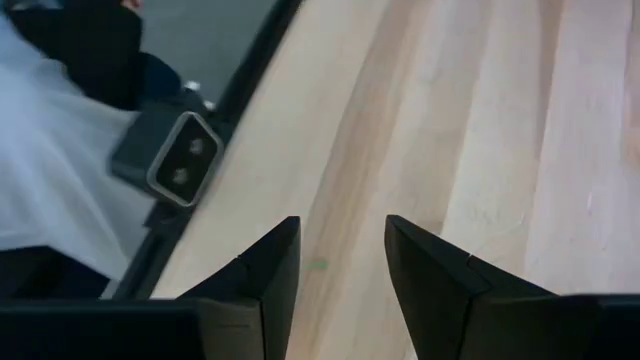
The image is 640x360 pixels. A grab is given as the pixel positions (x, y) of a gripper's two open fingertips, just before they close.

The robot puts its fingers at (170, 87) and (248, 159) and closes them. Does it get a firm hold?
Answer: Yes

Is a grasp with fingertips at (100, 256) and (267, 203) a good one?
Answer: No

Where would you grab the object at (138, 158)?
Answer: [[98, 179], [253, 139]]

